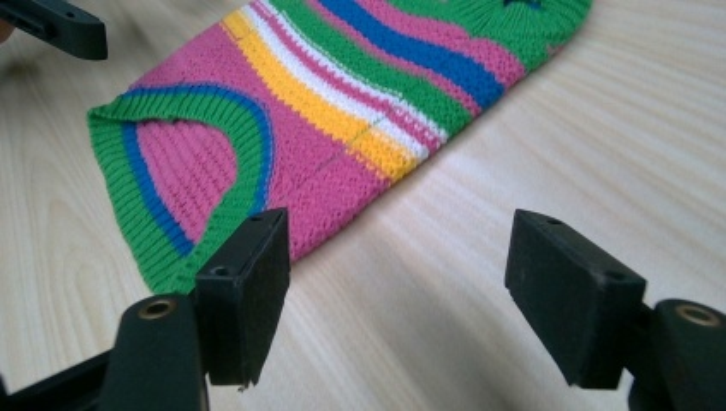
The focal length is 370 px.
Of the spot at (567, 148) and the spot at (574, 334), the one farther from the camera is the spot at (567, 148).
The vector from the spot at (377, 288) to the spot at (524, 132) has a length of 8.8 cm.
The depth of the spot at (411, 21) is 18.8 cm.
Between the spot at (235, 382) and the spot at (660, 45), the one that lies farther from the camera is the spot at (660, 45).
